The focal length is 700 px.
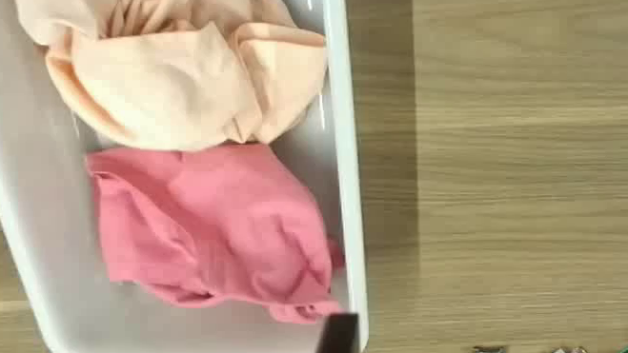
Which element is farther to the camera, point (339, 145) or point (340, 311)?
point (340, 311)

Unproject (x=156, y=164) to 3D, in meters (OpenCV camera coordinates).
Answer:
(-0.126, -0.009, 0.603)

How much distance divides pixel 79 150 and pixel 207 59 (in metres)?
0.20

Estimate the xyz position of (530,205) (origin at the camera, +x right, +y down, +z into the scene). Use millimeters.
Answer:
(191, 25, 600)

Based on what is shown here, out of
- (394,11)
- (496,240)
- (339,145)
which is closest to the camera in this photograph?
(339,145)

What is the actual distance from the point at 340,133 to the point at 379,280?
209 mm

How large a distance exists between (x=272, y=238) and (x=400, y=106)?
0.15 m

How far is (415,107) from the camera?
0.58 m

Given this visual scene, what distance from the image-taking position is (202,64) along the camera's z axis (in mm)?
490

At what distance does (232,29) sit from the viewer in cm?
52.4

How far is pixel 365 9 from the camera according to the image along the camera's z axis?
0.55 m

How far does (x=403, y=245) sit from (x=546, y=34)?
224 mm

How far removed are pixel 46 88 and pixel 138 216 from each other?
0.400 ft

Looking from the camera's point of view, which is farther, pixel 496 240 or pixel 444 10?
pixel 496 240

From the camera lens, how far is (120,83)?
482 millimetres

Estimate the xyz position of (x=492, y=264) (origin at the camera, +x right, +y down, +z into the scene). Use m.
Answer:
(0.165, 0.081, 0.630)

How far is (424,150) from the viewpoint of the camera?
594mm

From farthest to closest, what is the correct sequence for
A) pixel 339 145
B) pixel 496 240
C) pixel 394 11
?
pixel 496 240 → pixel 394 11 → pixel 339 145

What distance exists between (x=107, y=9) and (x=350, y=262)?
0.781 ft

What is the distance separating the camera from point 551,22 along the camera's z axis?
20.97 inches

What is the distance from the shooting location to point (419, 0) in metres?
0.54

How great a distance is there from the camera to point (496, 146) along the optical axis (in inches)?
22.87

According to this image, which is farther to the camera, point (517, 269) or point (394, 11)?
point (517, 269)
